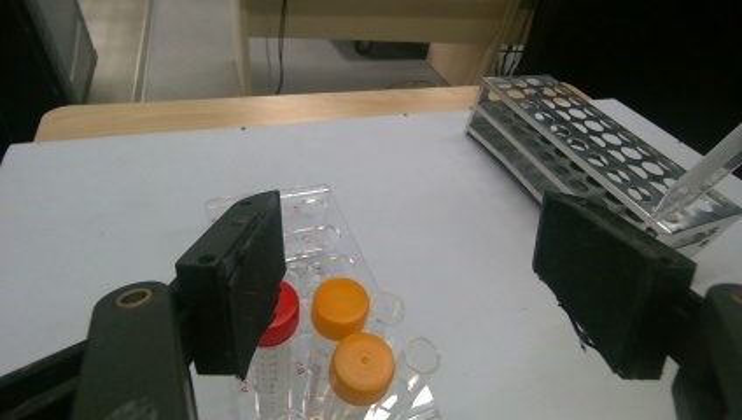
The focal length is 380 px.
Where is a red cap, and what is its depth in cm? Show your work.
Position in the image: (284, 324)
Opposite edges: (274, 345), (294, 291)
Size in the image = √((294 − 274)² + (345 − 291)²) = 58 px
True size ≈ 1.8 cm
Depth = focal length × true size / size in the image = 380 × 1.8 / 58 = 11.8 cm
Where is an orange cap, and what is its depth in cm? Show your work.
Position in the image: (361, 366)
Opposite edges: (333, 360), (391, 379)
Size in the image = √((391 − 333)² + (379 − 360)²) = 61 px
True size ≈ 1.9 cm
Depth = focal length × true size / size in the image = 380 × 1.9 / 61 = 11.8 cm
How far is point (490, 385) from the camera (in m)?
0.245
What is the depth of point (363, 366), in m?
0.120
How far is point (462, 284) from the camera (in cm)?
30.1
